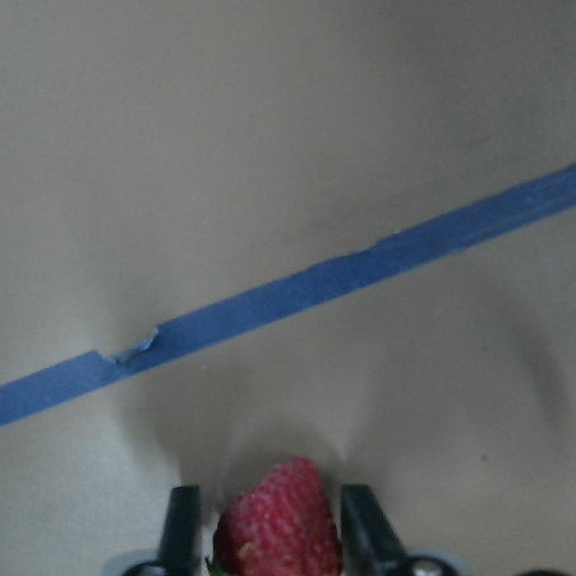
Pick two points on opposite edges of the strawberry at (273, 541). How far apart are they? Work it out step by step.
Physical size ≈ 3.0 cm
Edge pixels: (213, 560), (333, 524)
Size in the image = √((333 − 213)² + (560 − 524)²) = 125 px
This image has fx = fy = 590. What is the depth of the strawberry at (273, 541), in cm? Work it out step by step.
Depth = focal length × physical size ÷ size in the image = 590 × 3.0 ÷ 125 = 14.2 cm
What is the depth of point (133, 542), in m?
0.16
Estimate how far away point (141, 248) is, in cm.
14.9
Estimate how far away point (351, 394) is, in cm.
15.5
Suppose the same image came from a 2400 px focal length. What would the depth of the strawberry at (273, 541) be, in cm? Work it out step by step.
Depth = focal length × physical size ÷ size in the image = 2400 × 3.0 ÷ 125 = 57.6 cm
